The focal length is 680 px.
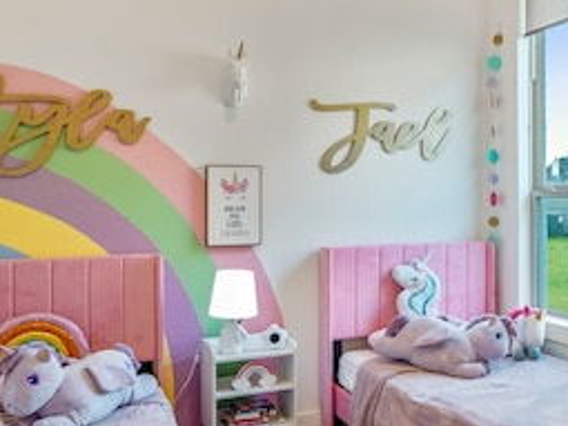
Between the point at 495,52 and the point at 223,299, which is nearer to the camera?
the point at 223,299

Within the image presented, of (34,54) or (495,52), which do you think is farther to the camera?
(495,52)

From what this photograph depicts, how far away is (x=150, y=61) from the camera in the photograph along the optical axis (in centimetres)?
325

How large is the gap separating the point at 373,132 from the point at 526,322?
124 centimetres

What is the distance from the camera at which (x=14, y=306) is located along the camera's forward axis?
300 cm

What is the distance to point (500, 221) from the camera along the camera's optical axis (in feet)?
12.0

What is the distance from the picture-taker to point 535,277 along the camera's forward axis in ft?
11.6

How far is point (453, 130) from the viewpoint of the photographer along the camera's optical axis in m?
3.69

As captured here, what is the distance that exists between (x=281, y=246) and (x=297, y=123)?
610mm

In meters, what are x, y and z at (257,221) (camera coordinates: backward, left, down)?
(-3.36, 0.10, 0.04)

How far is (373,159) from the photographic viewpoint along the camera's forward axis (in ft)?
11.7

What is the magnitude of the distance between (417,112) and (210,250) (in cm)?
130

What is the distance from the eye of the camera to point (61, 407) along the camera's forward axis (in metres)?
2.44

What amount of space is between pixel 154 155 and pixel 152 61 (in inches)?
16.5

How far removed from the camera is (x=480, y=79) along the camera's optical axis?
147 inches

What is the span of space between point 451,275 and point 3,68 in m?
2.27

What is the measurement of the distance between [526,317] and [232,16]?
78.7 inches

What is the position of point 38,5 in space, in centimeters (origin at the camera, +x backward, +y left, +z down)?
(-313, 98, -87)

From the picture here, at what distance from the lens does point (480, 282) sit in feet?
11.9

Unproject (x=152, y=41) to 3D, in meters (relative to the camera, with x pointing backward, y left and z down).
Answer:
(-3.25, 0.56, -0.77)
